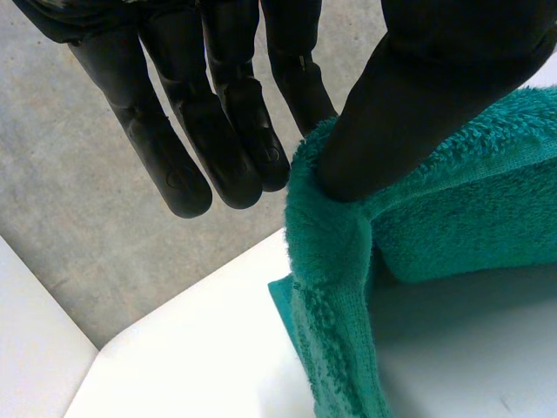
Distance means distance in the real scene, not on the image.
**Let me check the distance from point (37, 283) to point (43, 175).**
~18.7 centimetres

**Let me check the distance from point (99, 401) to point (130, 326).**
~19.4 centimetres

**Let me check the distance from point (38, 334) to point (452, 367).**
~56.7 centimetres

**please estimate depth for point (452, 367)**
~21.2 centimetres

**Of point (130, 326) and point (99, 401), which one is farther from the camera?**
point (130, 326)

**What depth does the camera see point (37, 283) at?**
~58.5 centimetres

